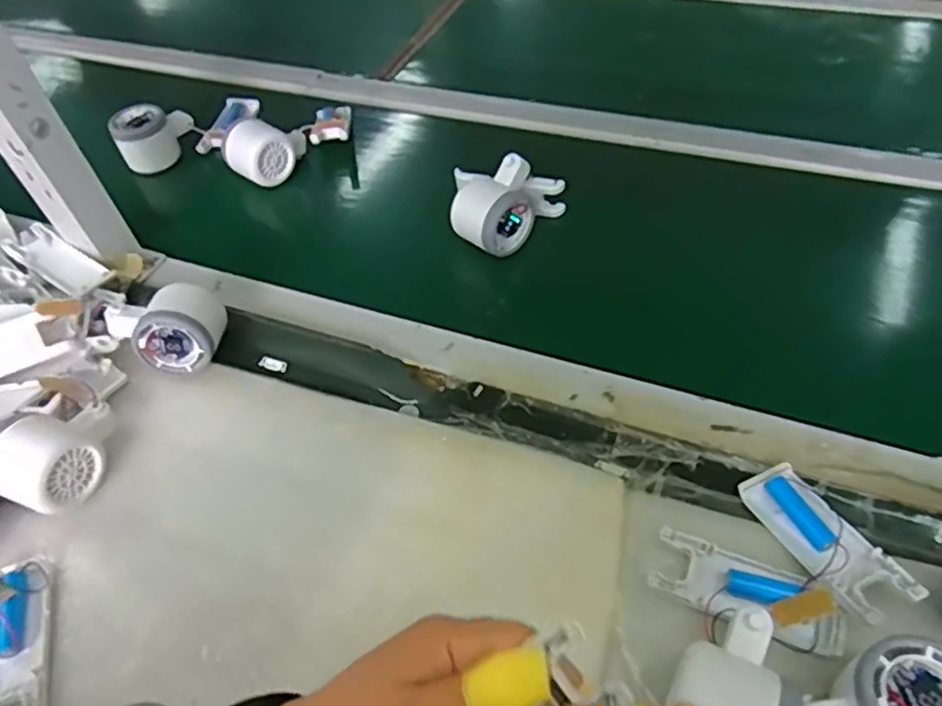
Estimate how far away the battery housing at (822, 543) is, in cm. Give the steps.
Edge pixels: (770, 468), (918, 602)
Actual size ≈ 11.8 cm
Size in pixels = √((918 − 770)² + (602 − 468)²) = 200 px
Focal length ≈ 670 px
Depth = focal length × actual size ÷ size in pixels = 670 × 11.8 ÷ 200 = 39.5 cm
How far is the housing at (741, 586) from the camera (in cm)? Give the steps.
Edge pixels: (650, 572), (844, 648)
Actual size ≈ 12.0 cm
Size in pixels = √((844 − 650)² + (648 − 572)²) = 208 px
Depth = focal length × actual size ÷ size in pixels = 670 × 12.0 ÷ 208 = 38.7 cm
